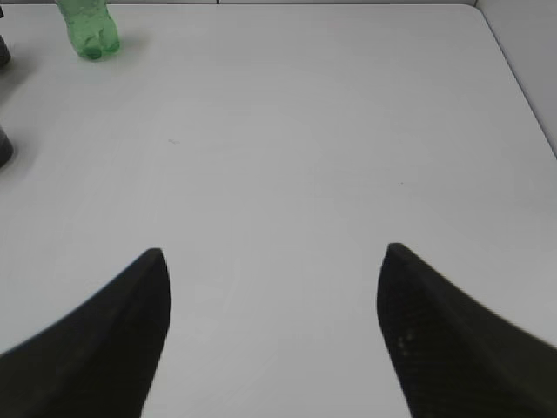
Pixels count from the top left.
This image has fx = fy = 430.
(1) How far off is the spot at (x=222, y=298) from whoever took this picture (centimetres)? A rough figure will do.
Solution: 36
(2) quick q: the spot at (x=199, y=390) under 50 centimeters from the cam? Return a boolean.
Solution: true
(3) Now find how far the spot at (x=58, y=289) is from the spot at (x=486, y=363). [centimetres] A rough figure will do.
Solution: 37
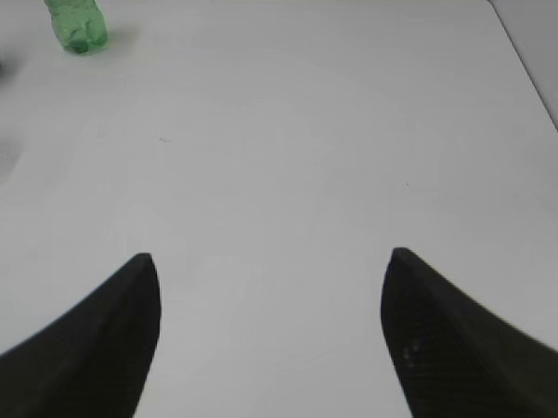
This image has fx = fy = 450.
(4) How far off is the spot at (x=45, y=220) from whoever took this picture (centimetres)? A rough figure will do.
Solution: 41
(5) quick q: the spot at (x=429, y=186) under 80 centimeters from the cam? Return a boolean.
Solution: true
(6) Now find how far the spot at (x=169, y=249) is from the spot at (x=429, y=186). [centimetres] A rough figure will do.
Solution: 24
